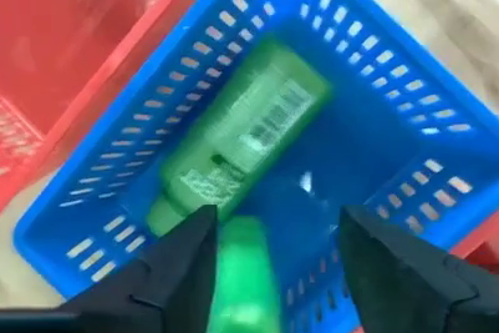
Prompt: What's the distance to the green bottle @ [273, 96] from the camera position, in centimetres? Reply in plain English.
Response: The camera is separated from the green bottle @ [273, 96] by 16.0 cm.

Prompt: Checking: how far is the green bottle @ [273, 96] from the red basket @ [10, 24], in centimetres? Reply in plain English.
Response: The 3D distance between the green bottle @ [273, 96] and the red basket @ [10, 24] comes to 14.4 cm.

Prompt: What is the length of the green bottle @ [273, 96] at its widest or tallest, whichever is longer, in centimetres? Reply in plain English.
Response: A ruler laid along the green bottle @ [273, 96] would read about 9.9 cm.

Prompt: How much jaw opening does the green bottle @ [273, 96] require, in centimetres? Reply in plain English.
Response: The real width of the green bottle @ [273, 96] is roughly 3.5 cm.

